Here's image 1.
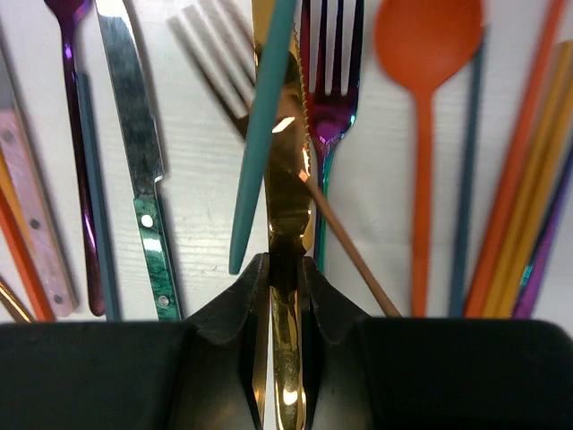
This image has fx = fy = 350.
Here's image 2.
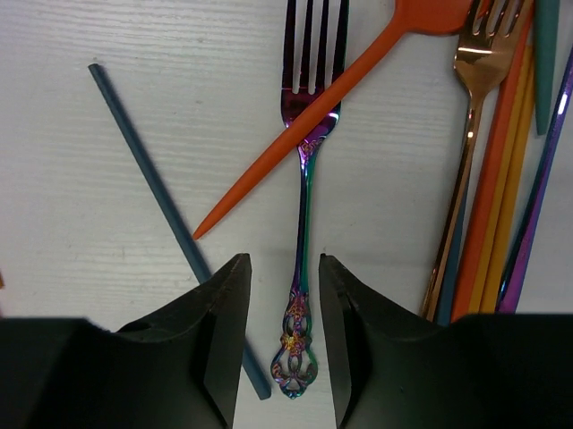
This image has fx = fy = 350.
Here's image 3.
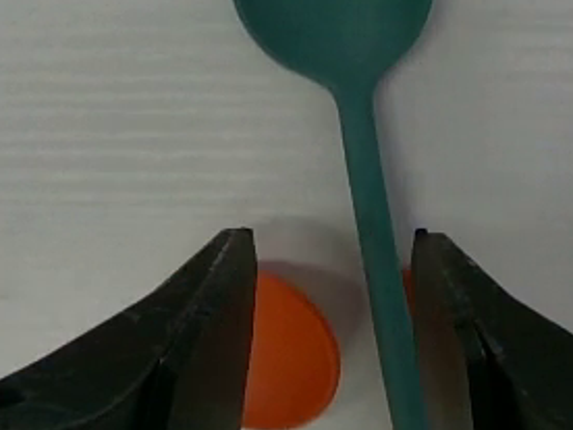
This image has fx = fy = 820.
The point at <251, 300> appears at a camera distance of 15.3 centimeters.
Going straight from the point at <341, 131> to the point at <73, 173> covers 6.3 centimeters.
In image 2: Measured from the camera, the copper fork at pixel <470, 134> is 15.4 centimeters away.
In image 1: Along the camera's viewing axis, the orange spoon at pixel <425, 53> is 14.0 centimeters out.
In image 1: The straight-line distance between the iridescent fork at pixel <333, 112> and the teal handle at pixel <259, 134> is 4.1 centimeters.
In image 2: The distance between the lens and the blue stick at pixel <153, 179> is 16.5 centimeters.
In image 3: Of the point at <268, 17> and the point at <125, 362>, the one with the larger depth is the point at <268, 17>.
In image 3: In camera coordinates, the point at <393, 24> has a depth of 15.9 centimeters.
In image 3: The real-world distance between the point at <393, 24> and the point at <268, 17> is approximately 2.5 centimeters.
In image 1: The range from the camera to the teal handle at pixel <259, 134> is 13.1 centimeters.
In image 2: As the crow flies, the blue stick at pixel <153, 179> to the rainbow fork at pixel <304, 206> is 7.2 centimeters.
